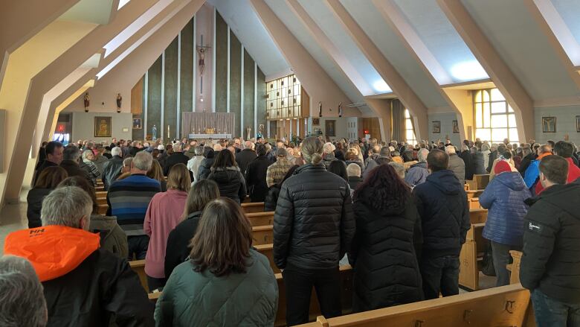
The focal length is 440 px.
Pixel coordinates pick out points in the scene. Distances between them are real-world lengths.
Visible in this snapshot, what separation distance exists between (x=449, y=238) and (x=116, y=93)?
21267mm

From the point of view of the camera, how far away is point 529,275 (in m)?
2.59

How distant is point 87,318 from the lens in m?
1.71

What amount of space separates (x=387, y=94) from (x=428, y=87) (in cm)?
228

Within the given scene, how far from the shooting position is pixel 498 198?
4094 millimetres

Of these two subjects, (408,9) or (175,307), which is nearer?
(175,307)

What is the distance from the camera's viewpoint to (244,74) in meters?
27.1

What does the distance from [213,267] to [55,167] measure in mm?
2439

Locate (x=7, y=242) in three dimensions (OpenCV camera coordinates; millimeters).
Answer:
(-1143, 318, 1789)

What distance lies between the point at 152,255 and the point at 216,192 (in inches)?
35.2

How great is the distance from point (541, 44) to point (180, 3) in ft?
38.2

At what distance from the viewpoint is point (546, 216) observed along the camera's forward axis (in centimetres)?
256

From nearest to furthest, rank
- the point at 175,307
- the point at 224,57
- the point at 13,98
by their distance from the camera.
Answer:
the point at 175,307
the point at 13,98
the point at 224,57

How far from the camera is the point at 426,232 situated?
133 inches

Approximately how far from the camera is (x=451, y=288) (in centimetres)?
346

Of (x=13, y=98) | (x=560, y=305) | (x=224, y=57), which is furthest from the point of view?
(x=224, y=57)

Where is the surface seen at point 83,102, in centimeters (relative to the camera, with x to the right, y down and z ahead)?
(-985, -291, 2114)

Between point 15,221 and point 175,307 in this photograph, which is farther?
point 15,221

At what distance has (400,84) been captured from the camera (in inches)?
725

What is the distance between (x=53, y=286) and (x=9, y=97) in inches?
282

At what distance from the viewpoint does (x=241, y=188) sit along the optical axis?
5.19m

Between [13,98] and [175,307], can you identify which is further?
[13,98]

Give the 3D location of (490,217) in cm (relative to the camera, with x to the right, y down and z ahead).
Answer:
(187, 51, 414)
